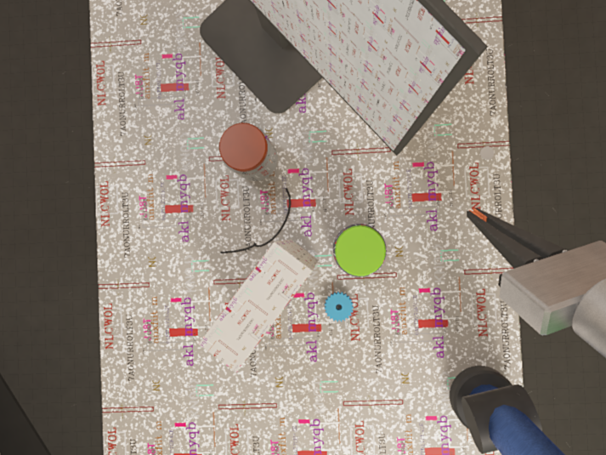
Please estimate how far the monitor located at (346, 40) lies from the jar located at (248, 151).
A. 0.145m
B. 0.269m
B. 0.269m
Please estimate how far the gear located at (338, 312) lies from the spot at (291, 62).
A. 0.442m
B. 0.836m
A. 0.442m
Please estimate how far the spot at (267, 21) lies from the spot at (473, 412).
A. 0.678m
B. 1.033m
A. 0.678m
Please estimate how far the spot at (144, 258) lies from the spot at (327, 298).
A. 0.159m
B. 0.334m
C. 0.703m
D. 0.076m
B. 0.334m
